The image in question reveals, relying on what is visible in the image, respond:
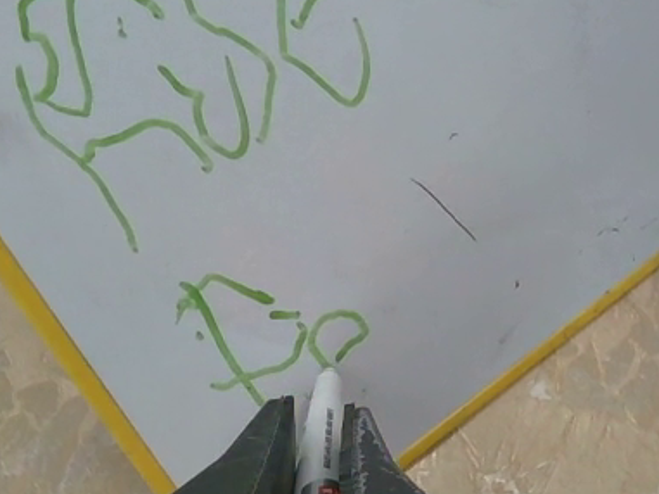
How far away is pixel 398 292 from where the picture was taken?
0.684 ft

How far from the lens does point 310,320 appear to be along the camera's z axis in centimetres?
19.5

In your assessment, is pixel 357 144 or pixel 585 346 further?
pixel 585 346

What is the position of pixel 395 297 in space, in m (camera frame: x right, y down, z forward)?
(0.020, 0.016, 0.208)

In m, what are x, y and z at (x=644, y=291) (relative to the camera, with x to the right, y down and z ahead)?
(0.125, 0.018, 0.262)

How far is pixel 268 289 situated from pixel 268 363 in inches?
0.85

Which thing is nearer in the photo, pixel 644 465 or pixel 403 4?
pixel 403 4

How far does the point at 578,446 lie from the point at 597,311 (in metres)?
0.054

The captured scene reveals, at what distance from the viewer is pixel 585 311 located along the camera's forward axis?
248 millimetres

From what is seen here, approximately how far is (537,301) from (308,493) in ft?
0.480

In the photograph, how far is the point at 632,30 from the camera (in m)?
0.238

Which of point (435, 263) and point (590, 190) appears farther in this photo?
point (590, 190)

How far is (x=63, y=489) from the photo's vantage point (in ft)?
0.753

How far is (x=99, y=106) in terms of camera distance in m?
0.163

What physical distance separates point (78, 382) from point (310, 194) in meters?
0.078

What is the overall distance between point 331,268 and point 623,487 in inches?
4.86

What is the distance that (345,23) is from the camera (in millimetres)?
188

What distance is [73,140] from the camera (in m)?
0.161

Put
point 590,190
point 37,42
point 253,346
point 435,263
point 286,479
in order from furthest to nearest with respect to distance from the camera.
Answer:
point 590,190, point 435,263, point 253,346, point 37,42, point 286,479

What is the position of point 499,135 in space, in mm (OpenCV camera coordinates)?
(54, -35, 217)

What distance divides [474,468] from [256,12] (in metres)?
0.157

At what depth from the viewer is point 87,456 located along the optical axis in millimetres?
237

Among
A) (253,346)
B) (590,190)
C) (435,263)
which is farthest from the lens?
(590,190)
